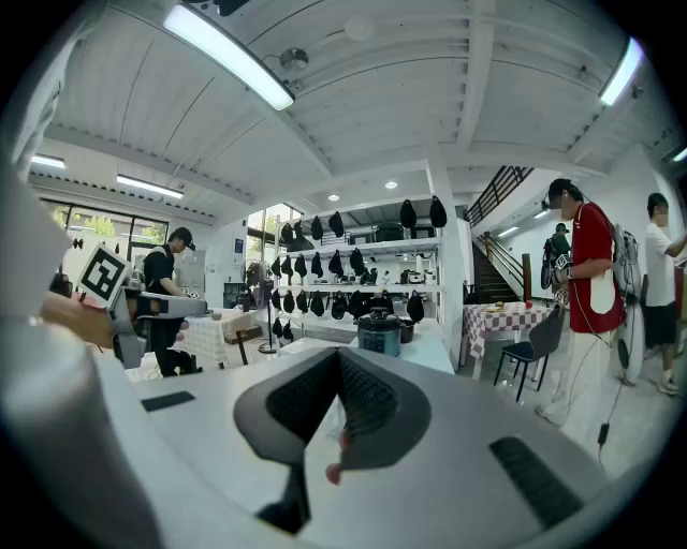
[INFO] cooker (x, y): (379, 332)
